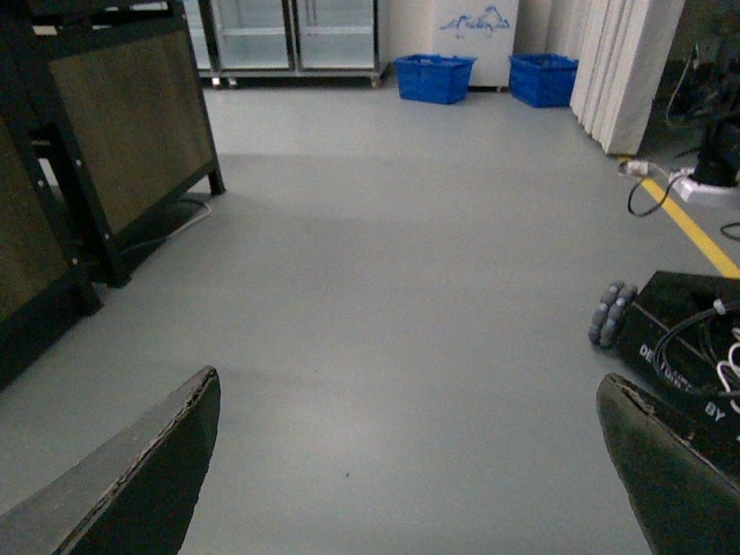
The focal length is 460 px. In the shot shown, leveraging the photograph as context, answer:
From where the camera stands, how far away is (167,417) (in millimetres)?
79

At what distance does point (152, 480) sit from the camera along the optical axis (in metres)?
0.073

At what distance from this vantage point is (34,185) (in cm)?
102.1

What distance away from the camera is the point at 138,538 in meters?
0.071

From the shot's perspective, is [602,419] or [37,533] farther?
[602,419]

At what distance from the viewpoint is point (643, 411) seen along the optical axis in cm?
8.3

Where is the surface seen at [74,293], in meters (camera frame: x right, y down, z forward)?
(-0.736, 0.025, 1.134)

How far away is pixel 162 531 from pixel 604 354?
1.037 metres

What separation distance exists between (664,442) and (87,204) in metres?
1.347

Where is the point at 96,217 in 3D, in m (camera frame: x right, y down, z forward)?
(-0.711, -0.169, 1.185)

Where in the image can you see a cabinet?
(127, 127)

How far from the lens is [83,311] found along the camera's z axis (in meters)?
1.147

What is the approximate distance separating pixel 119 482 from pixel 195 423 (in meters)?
0.020

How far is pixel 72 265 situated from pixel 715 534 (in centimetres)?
132.6

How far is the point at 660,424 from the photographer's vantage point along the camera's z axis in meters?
0.079

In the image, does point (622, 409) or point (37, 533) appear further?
point (622, 409)

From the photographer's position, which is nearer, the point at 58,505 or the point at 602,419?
the point at 58,505

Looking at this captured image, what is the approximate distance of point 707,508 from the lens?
0.230 ft
